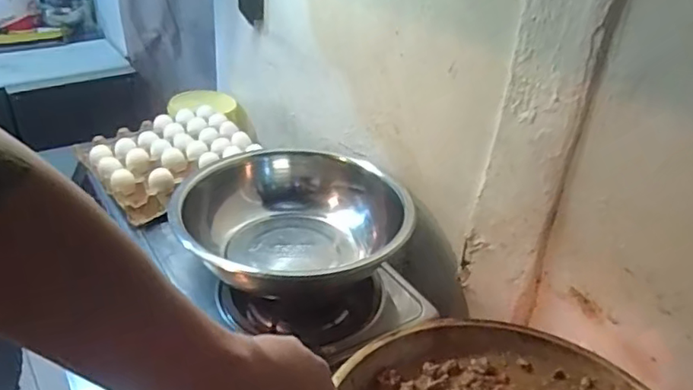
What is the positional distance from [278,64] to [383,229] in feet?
1.629

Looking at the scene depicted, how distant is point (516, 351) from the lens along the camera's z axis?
62.6 centimetres

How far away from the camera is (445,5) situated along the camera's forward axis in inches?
29.21

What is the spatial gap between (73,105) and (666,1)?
1.697m

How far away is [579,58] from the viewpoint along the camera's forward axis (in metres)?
0.591

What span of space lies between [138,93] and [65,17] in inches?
19.58

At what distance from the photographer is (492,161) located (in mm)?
726

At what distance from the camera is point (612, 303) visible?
0.647m

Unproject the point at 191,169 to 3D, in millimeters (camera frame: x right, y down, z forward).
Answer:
(-276, -46, 997)

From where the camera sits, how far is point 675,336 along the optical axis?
59.9cm

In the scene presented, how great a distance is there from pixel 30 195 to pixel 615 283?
23.48 inches

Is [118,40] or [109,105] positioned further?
[118,40]

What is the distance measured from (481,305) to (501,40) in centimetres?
36.3

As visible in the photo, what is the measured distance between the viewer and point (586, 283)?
666mm

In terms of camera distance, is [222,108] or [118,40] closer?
[222,108]

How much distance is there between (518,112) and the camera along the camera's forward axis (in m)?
0.671

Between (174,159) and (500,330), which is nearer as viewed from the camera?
(500,330)

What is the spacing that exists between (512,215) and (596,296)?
0.442 ft

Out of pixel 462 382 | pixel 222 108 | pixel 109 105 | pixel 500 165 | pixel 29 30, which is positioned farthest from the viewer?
pixel 29 30

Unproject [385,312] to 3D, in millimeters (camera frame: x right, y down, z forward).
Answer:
(55, 167, 798)

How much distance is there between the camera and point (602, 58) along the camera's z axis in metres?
0.570

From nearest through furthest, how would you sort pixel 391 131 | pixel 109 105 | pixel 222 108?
pixel 391 131
pixel 222 108
pixel 109 105

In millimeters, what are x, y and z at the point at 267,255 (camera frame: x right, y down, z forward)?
(-118, 90, 840)
